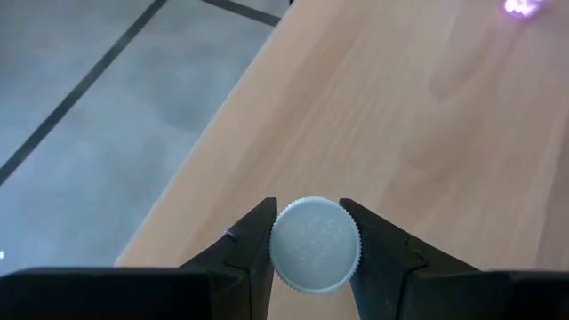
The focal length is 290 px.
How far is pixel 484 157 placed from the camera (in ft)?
0.54

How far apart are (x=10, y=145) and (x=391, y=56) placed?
182.7cm

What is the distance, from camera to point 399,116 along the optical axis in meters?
0.18

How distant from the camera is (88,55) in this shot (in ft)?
5.03

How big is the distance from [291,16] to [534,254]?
211mm

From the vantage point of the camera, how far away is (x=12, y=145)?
1.37 m

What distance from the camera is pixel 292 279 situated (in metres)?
0.08

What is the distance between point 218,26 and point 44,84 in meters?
0.96

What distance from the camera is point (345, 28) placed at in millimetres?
207

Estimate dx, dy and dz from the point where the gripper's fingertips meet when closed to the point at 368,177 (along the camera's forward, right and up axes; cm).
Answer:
(5.5, 3.7, 1.1)

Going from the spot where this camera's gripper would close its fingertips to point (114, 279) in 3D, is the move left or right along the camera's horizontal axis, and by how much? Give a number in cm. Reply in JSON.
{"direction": "left", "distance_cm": 3.1}

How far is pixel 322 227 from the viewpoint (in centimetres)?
7.8

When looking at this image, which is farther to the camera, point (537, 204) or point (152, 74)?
point (152, 74)

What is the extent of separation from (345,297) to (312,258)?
82 mm

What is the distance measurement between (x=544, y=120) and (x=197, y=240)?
0.21 metres

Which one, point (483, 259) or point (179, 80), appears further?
point (179, 80)

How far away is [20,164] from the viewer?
133.2 centimetres

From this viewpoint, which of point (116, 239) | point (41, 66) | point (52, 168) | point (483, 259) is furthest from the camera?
point (41, 66)

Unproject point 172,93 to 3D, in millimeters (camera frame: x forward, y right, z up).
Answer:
(1414, -561, 339)

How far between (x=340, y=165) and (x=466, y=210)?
2.79 inches

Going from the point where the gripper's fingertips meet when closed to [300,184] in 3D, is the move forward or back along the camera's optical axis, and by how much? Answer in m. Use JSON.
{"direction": "forward", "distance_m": 0.056}

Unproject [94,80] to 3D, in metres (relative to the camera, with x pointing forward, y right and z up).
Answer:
(1.472, -0.992, 0.424)

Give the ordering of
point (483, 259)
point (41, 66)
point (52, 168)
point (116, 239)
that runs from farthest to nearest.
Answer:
point (41, 66)
point (52, 168)
point (116, 239)
point (483, 259)

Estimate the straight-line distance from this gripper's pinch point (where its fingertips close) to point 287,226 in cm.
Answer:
3.3

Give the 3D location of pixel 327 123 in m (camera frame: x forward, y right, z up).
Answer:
(0.180, 0.025, 0.025)

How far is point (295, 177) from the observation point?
0.17m
